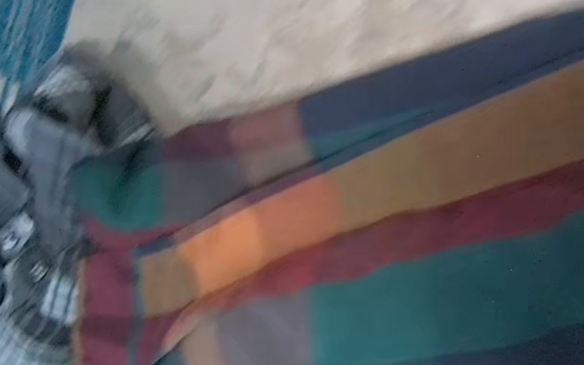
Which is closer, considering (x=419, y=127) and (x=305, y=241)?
(x=419, y=127)

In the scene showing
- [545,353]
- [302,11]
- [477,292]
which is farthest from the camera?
[302,11]

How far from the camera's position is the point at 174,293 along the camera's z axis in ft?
0.931

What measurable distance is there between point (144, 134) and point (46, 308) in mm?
127

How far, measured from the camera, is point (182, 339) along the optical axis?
0.249 m

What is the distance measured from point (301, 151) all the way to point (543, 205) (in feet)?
0.414

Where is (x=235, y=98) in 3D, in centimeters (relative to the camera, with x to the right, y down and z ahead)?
(-3.3, -4.8, 32.8)

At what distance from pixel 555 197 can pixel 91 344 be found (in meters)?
0.268

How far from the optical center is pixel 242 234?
262 millimetres

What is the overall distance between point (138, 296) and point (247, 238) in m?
0.085

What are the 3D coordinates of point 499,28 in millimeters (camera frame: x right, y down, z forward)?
(95, -64, 218)

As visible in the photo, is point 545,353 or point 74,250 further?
point 74,250

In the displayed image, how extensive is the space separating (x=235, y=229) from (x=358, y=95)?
0.303 ft

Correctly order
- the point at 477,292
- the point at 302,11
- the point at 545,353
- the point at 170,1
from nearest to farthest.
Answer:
the point at 545,353 < the point at 477,292 < the point at 302,11 < the point at 170,1

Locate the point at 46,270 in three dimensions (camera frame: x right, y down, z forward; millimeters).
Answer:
(-165, 60, 352)

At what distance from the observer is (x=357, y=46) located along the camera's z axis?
0.272 m

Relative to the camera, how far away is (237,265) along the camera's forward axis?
26.1 cm

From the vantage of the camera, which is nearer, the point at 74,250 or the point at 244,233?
the point at 244,233

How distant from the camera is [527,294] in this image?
14.4 centimetres

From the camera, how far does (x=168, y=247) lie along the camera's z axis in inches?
11.40

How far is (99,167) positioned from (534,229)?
0.252m

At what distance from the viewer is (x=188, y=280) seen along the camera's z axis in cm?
27.9

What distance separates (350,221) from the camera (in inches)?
8.70
